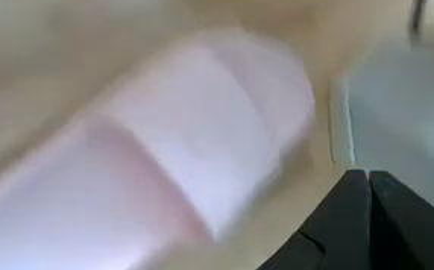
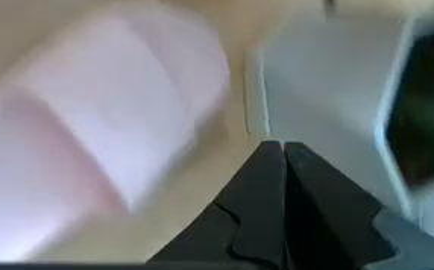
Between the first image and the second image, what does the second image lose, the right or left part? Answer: left
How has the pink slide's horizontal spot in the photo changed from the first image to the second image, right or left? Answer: left
